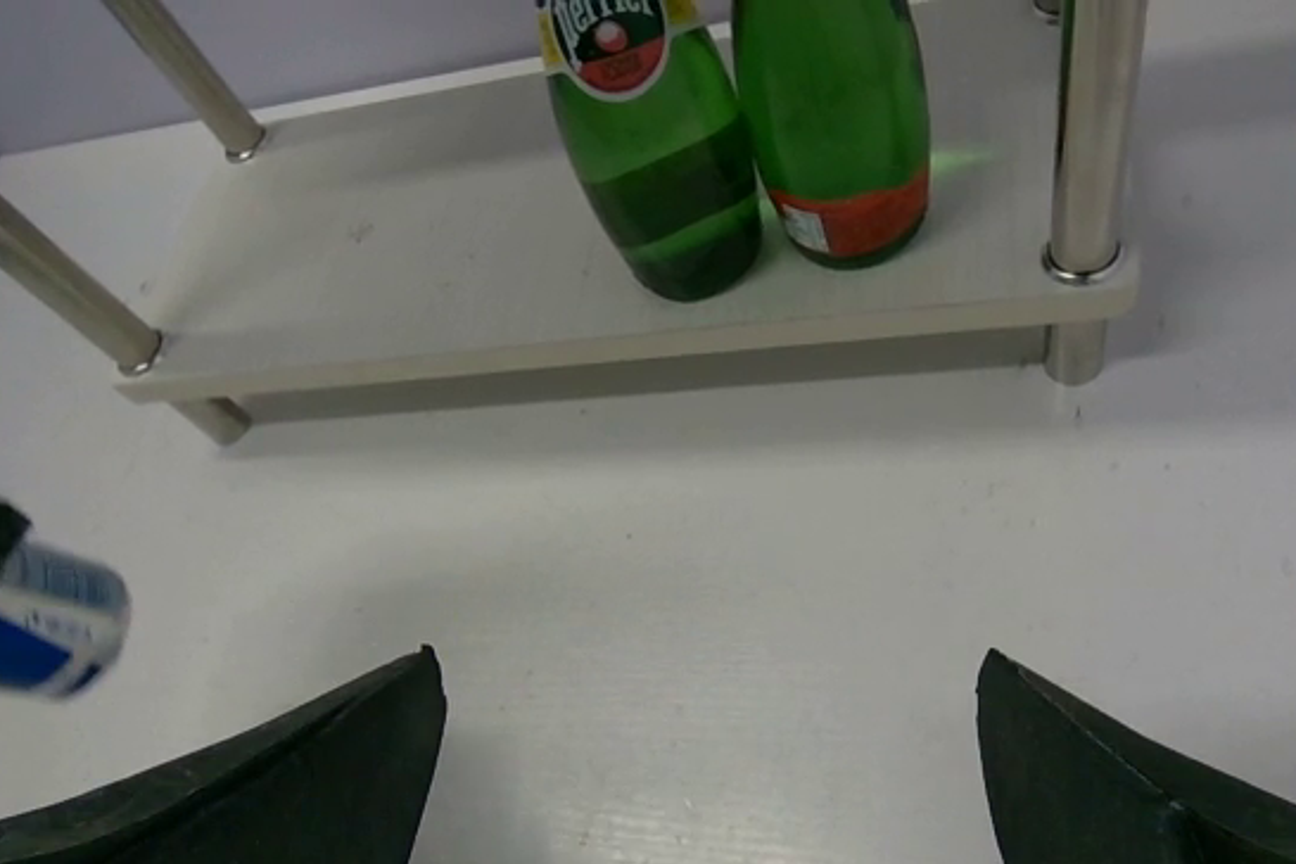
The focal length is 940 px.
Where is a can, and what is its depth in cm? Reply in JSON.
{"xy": [46, 630], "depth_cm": 30.8}
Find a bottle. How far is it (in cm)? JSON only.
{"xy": [642, 96], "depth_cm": 31.4}
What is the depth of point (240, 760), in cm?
9.8
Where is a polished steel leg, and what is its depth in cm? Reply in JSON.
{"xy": [167, 41], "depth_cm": 49.2}
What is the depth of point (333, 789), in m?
0.11
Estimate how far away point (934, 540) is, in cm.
38.9
